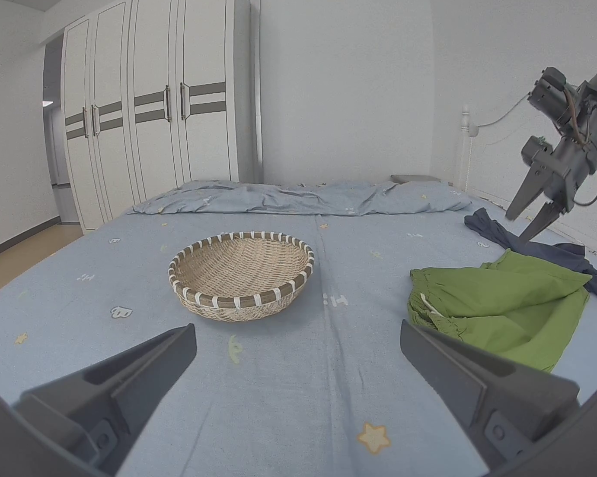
<question>Who's closer to the camera, pixel x=158, y=107 or pixel x=301, y=41?</question>
<answer>Pixel x=158, y=107.</answer>
<question>Is it the case that pixel x=373, y=371 is closer to the camera than pixel x=420, y=134?</question>
<answer>Yes.</answer>
<question>For the log: distance between pixel x=387, y=172 and pixel x=420, y=134 (cm)? No need to be exact. Spell it out.</question>
<answer>Forty-seven centimetres.</answer>
